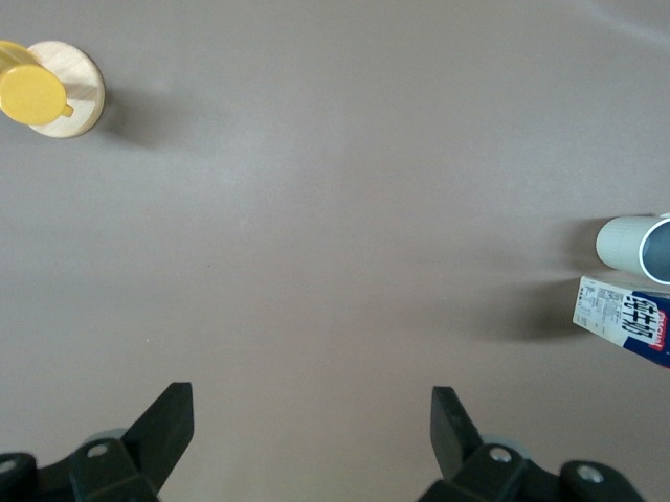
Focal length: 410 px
### depth from camera for the milk at (628, 319)
A rough figure will do.
48 centimeters

### Estimate how far from the lens the point at (333, 386) is. A rough figure will do.
62 centimeters

### Depth estimate for the cup at (634, 246), please. A rough figure will do.
49 centimeters

### What's the depth of the point at (294, 343) in this frame? A rough figure will do.
61 centimeters

### Less than 48 centimeters from the camera: is that where the point at (405, 362) is? Return a boolean.
false

### I want to know how far the point at (59, 60) is from the camera. A rough figure will do.
56 centimeters

